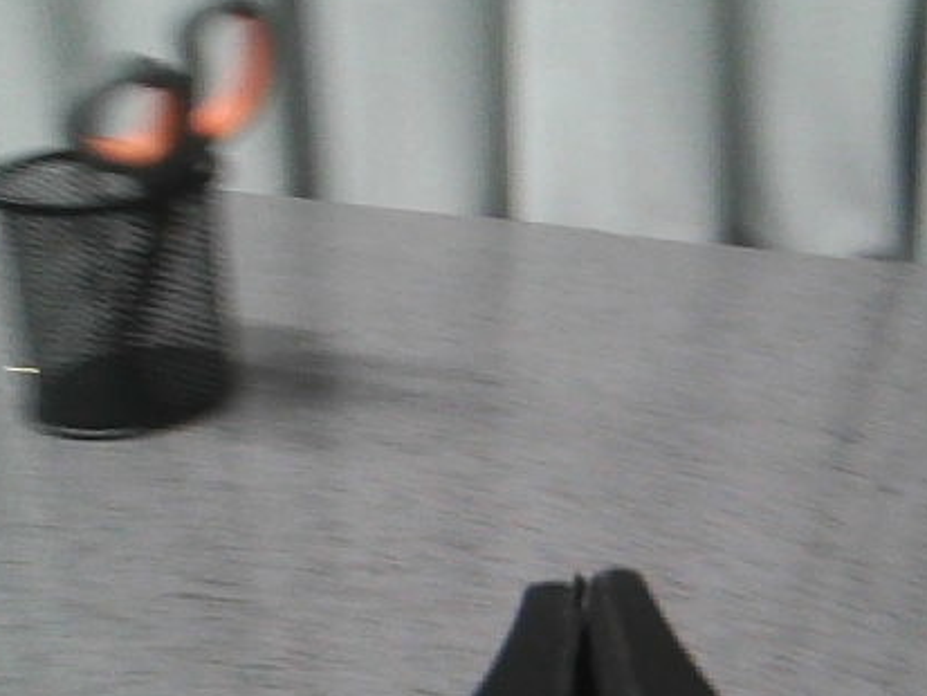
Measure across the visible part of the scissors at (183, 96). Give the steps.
Real size ≈ 7.5 cm
Opposite edges: (96, 165), (271, 29)
Apparent size = √((271 − 96)² + (165 − 29)²) = 222 px
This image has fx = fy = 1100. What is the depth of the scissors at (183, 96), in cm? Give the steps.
Distance from the camera = focal length × real size / apparent size = 1100 × 7.5 / 222 = 37.2 cm
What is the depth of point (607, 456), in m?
0.422
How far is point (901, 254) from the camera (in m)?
0.653
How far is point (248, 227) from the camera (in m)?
0.659
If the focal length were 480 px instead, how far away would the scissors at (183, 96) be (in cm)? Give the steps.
Distance from the camera = focal length × real size / apparent size = 480 × 7.5 / 222 = 16.2 cm
